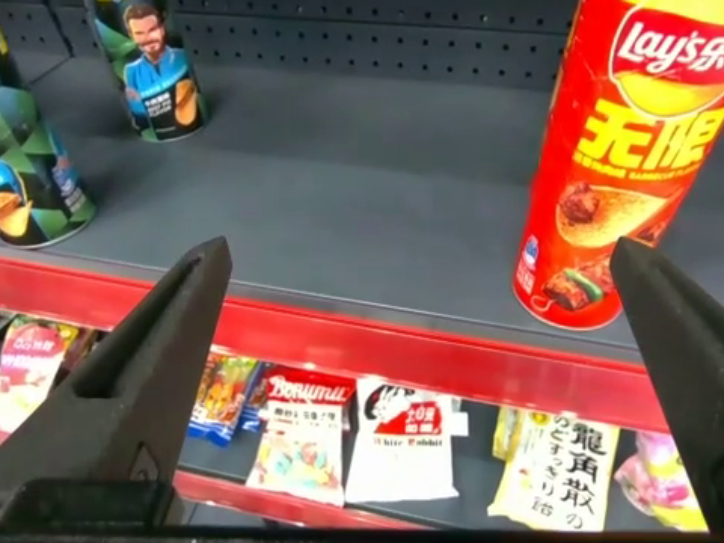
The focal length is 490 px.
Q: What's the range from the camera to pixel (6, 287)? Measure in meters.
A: 0.346 m
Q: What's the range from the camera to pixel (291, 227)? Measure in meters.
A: 0.350 m
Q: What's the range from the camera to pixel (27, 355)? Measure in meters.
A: 0.767 m
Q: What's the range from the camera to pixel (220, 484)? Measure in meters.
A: 0.651 m
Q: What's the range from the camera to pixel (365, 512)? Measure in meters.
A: 0.614 m
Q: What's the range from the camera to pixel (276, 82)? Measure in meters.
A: 0.503 m
